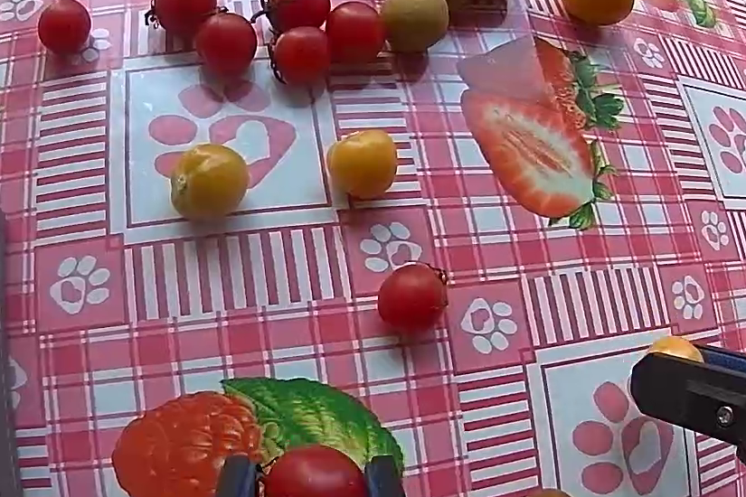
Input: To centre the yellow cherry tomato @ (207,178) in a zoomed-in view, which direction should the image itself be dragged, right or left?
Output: right
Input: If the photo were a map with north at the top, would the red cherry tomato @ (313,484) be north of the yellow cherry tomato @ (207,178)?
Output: no
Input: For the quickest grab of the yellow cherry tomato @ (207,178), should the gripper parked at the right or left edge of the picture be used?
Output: left
